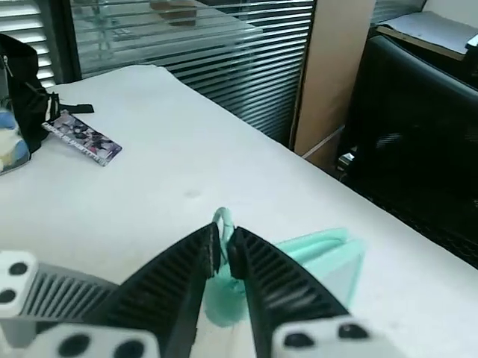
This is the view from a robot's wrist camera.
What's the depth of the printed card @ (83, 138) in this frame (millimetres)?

517 millimetres

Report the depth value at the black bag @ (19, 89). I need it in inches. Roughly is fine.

18 inches

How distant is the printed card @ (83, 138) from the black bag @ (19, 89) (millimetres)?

104 millimetres

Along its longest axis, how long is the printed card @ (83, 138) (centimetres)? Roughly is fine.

10 centimetres

